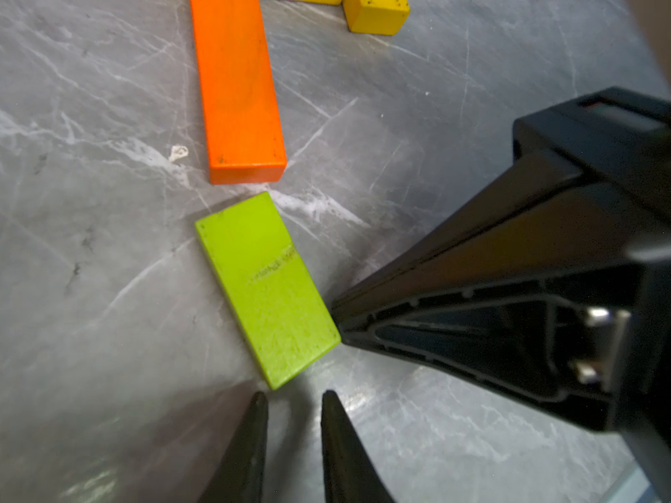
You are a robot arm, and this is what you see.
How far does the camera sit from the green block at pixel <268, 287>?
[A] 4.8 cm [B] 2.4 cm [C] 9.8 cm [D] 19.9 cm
C
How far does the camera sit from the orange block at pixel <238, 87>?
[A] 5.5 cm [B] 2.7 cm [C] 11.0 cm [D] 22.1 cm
C
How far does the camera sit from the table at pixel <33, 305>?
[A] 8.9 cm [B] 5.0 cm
A
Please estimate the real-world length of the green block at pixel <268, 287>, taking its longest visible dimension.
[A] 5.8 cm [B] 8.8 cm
A
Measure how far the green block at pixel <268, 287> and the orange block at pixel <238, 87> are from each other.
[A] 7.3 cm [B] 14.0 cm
A
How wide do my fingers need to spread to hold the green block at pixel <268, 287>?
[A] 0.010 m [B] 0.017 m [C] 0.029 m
C
